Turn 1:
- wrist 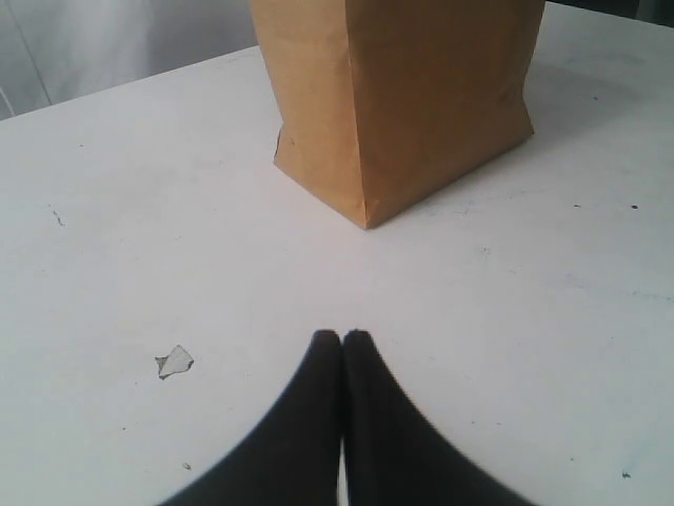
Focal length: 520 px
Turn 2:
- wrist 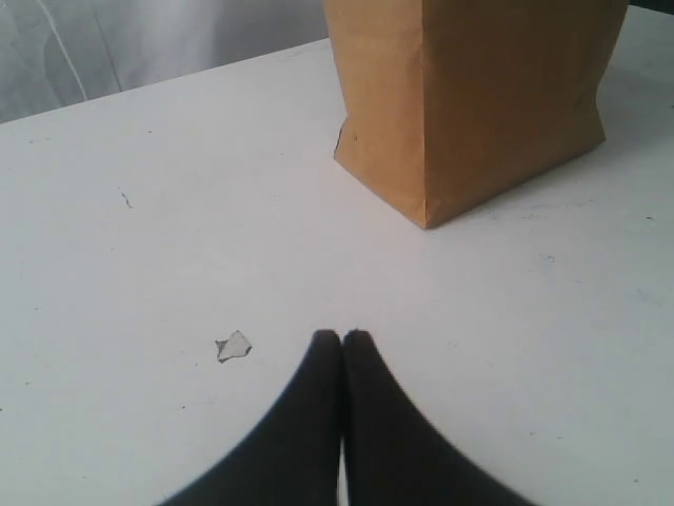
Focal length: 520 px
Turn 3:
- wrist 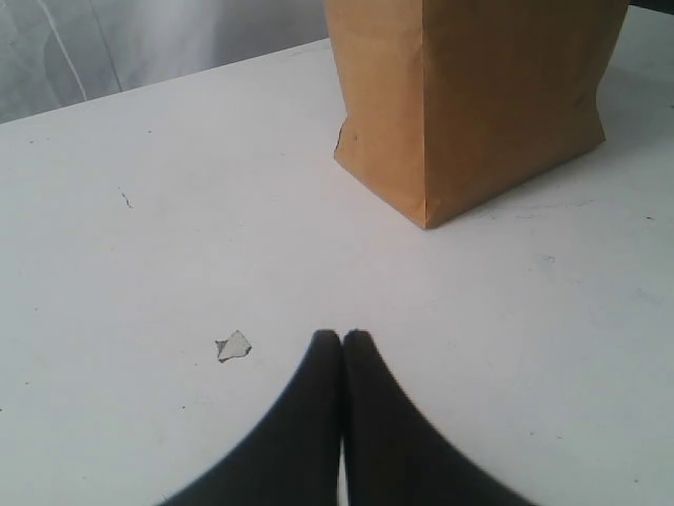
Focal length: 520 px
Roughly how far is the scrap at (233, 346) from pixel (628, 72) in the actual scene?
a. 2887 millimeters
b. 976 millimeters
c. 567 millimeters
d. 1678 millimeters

c

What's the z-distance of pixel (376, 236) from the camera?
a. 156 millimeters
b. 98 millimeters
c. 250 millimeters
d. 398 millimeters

d

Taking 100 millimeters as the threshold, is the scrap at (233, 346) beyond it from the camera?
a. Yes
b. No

a

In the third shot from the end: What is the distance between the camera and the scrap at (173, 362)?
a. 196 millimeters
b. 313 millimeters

b

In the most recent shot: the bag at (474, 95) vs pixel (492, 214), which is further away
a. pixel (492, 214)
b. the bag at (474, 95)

a

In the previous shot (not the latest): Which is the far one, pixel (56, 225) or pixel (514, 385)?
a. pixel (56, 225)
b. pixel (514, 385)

a

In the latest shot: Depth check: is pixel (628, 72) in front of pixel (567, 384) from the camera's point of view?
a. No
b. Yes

a

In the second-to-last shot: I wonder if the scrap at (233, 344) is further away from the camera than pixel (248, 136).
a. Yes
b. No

b

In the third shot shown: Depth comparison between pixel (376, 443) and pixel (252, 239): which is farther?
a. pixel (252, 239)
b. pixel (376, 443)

a

